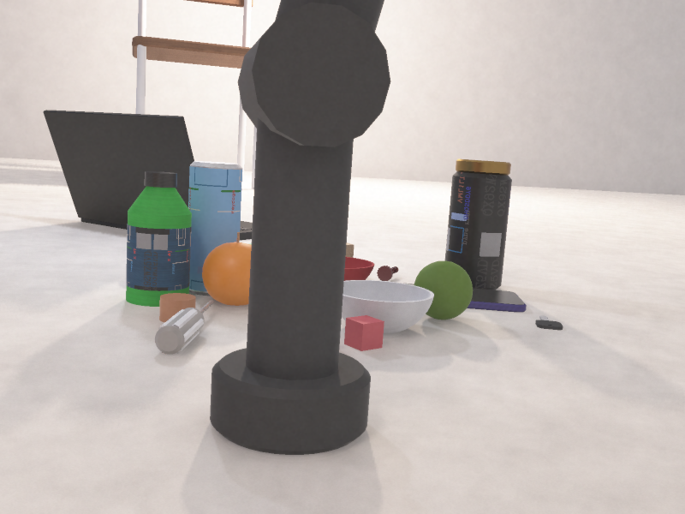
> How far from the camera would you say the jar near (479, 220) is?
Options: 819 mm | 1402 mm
819 mm
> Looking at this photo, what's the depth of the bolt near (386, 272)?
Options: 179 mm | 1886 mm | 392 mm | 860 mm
860 mm
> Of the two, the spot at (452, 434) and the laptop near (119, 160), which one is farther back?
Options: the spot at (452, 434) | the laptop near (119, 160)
the laptop near (119, 160)
